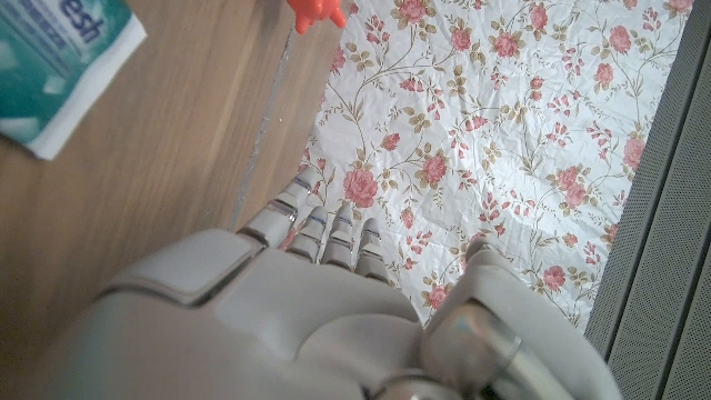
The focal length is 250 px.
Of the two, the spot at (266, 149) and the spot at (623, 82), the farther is the spot at (623, 82).
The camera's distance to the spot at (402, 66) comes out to 0.562 meters.
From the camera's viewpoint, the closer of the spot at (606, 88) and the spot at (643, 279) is the spot at (606, 88).
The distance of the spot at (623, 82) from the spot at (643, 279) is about 0.973 meters.
